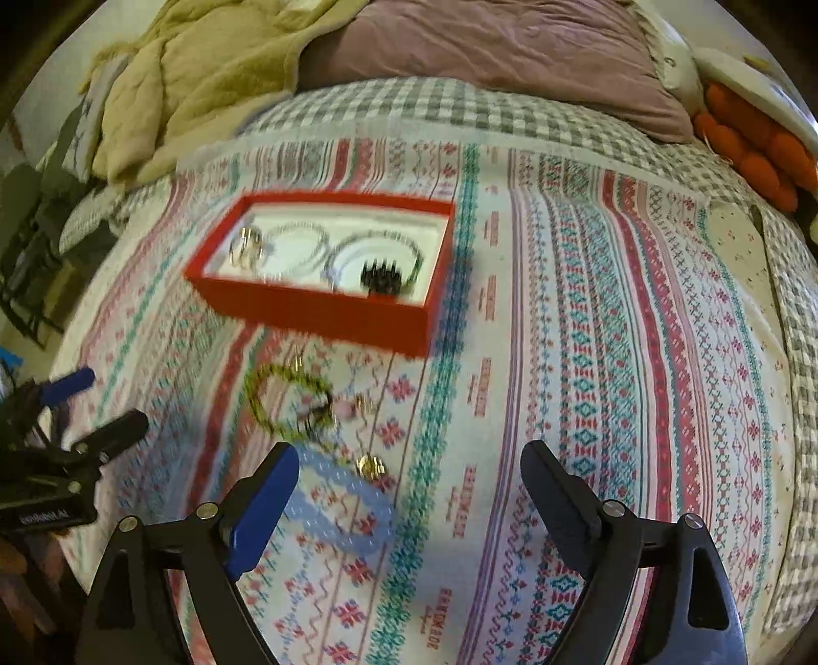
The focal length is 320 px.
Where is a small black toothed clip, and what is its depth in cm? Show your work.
Position in the image: (382, 280)
Opposite edges: (361, 275), (402, 279)
Size in the image = sqrt((402 - 361)^2 + (279 - 275)^2) = 41 px
Actual size ≈ 2.3 cm
Depth = focal length * actual size / size in the image = 320 * 2.3 / 41 = 18.0 cm
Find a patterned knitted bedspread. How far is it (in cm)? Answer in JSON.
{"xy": [597, 329], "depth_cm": 20.0}
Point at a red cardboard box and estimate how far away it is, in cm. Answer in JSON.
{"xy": [387, 322], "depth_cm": 17.1}
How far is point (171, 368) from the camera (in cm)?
20.4
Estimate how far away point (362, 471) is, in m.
0.172
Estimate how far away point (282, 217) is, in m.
0.220
